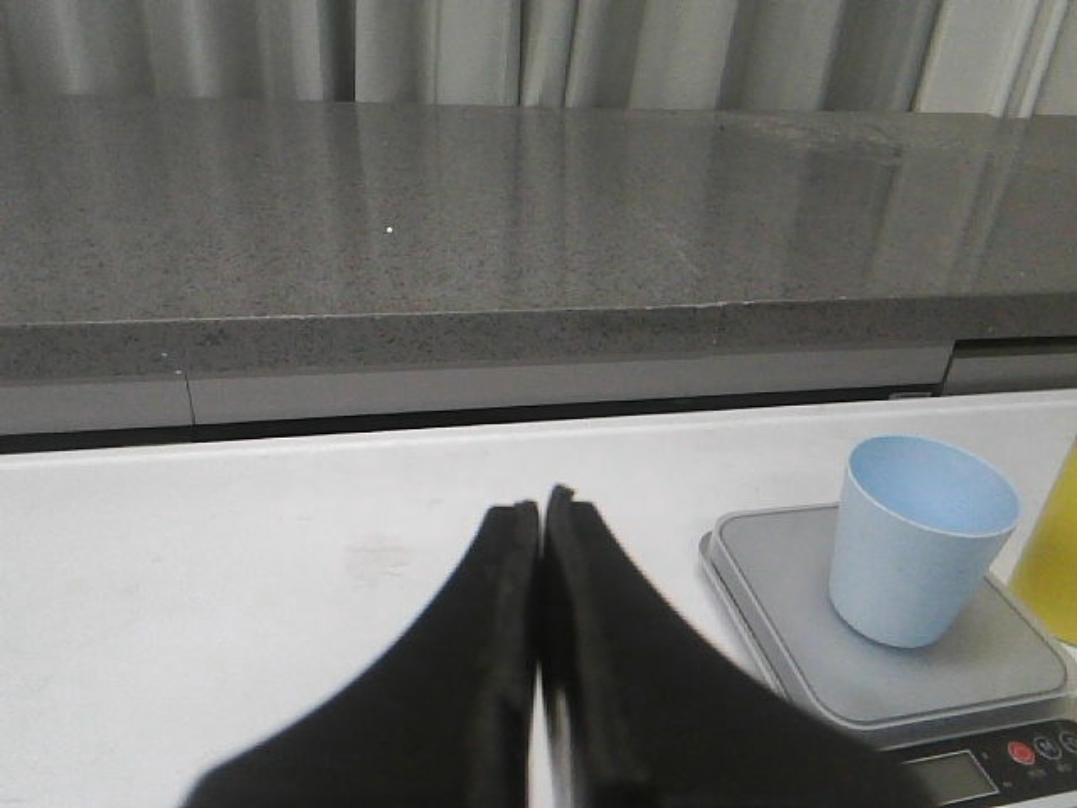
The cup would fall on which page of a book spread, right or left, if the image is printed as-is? Right
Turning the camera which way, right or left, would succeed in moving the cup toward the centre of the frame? Right
